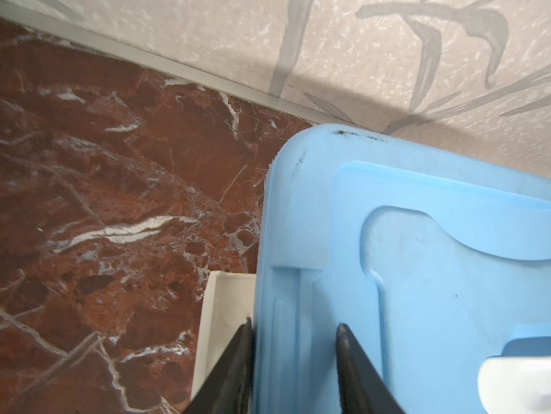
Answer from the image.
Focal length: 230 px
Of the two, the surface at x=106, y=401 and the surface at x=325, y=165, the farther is the surface at x=106, y=401.
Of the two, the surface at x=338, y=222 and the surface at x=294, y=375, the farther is the surface at x=338, y=222.
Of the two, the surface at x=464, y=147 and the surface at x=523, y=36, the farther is the surface at x=464, y=147.
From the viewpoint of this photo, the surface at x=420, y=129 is 38 centimeters away.
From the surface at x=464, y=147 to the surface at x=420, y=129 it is 11 centimeters.
